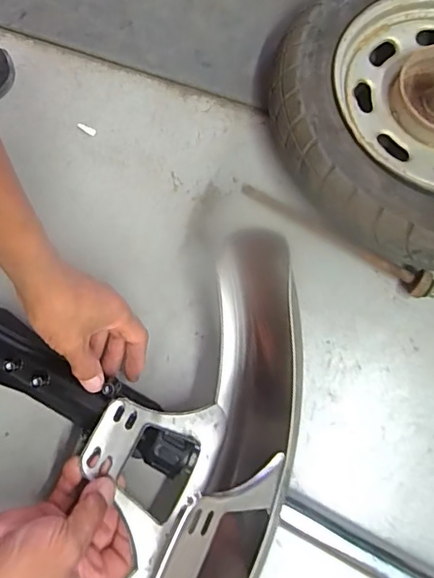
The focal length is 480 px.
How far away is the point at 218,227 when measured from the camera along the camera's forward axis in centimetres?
55.8

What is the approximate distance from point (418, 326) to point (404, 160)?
0.181 metres

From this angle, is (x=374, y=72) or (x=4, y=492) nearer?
(x=4, y=492)

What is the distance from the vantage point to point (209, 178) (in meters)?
0.573

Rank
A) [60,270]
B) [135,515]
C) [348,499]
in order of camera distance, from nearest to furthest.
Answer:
[60,270], [135,515], [348,499]

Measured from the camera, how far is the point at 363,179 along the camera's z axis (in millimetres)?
504

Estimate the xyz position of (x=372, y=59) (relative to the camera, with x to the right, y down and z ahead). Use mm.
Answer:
(195, -289, 579)

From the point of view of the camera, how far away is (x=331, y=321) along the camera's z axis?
0.564m

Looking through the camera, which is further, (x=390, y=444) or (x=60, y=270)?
(x=390, y=444)

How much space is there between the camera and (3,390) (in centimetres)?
51.6

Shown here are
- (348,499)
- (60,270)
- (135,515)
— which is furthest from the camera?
(348,499)

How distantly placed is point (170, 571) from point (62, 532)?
0.399 ft

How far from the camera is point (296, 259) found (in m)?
0.563

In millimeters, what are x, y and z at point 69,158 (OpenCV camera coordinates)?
(-183, -163, 556)

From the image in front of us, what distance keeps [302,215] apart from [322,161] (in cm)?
7.7

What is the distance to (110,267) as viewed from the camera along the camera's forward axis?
543mm

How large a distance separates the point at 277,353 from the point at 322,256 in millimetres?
120

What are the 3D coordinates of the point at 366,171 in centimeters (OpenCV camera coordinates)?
(15.5, -12.7, 50.9)

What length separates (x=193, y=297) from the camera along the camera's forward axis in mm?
545

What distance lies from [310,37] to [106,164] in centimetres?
28.4

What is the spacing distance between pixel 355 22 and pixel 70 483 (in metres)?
0.579

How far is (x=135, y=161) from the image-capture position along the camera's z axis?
22.24 inches
